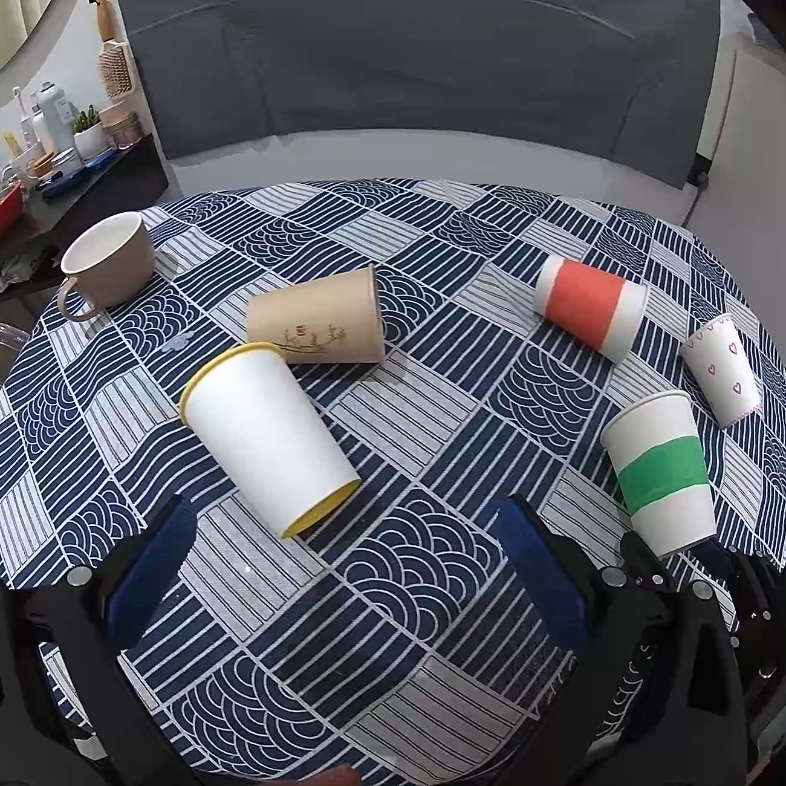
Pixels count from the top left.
Which direction, right or left as seen in the image, should the brown cup @ <316, 318> be nudged to get it closer to the orange-banded cup @ <591, 308>?
A) right
B) left
Answer: A
A speaker who always confuses left and right asks for 'the left one' of the brown cup @ <316, 318> and the orange-banded cup @ <591, 308> in this picture. Which do they actually want, the orange-banded cup @ <591, 308> or the brown cup @ <316, 318>?
A) the orange-banded cup
B) the brown cup
Answer: A
